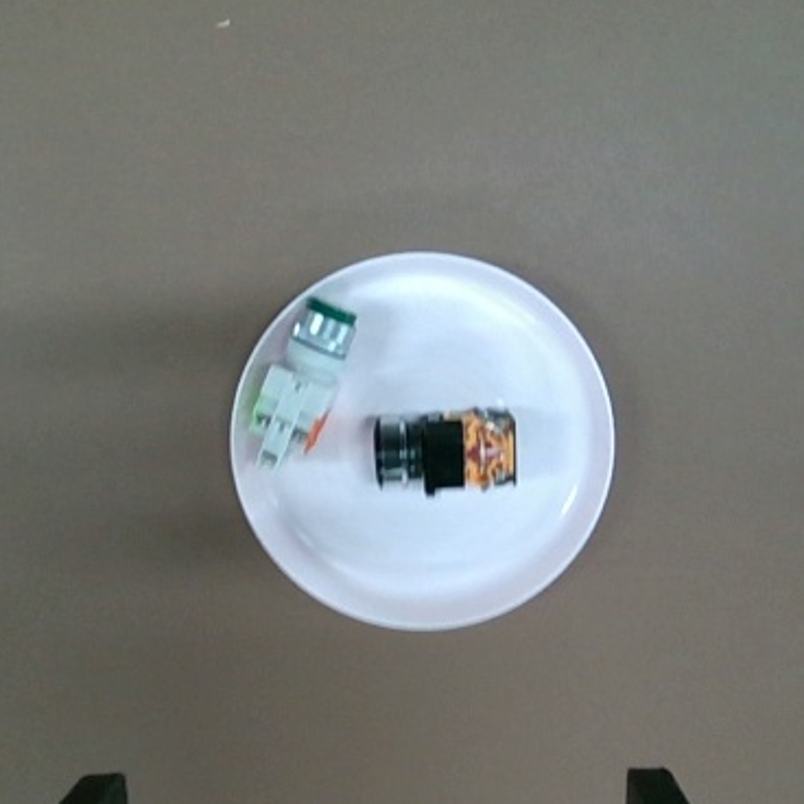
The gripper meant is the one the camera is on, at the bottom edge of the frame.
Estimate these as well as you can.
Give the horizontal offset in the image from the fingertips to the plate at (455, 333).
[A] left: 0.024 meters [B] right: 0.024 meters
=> B
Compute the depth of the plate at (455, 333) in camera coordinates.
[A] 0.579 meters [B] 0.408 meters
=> B
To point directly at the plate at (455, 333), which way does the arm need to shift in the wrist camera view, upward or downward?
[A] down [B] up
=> B
